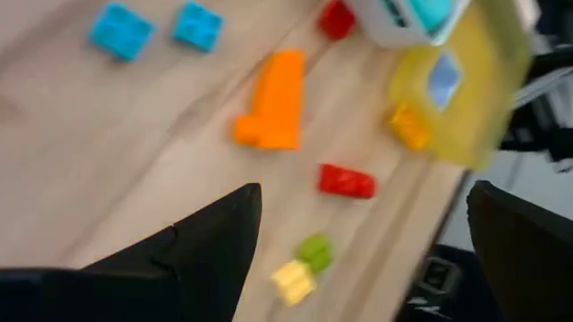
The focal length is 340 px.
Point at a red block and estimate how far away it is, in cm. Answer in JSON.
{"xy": [349, 183], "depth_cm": 36.6}
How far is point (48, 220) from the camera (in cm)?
23.7
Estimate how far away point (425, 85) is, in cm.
40.7
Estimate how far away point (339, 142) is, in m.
0.40
